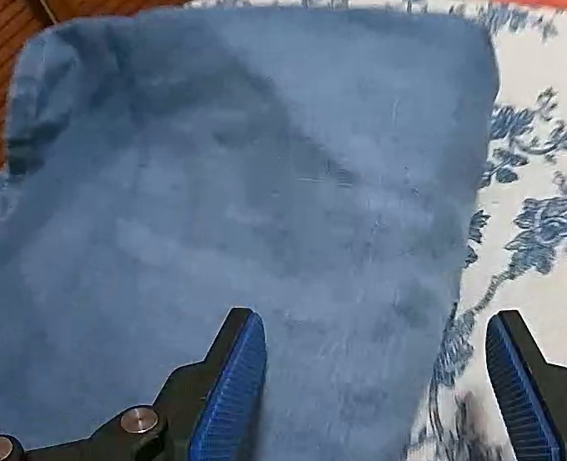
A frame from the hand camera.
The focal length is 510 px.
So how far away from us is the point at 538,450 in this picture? Roughly 77 millimetres
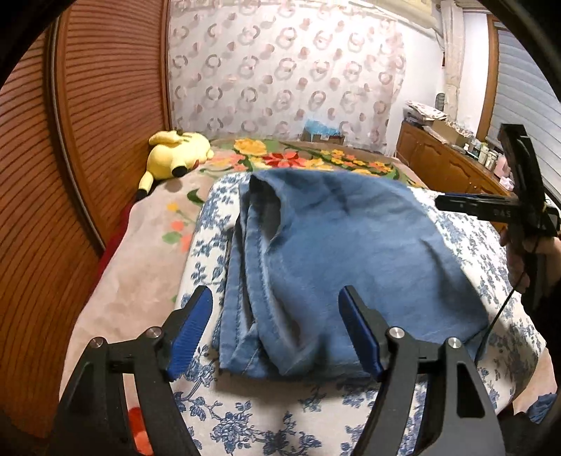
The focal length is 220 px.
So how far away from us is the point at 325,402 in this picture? Roughly 128 millimetres
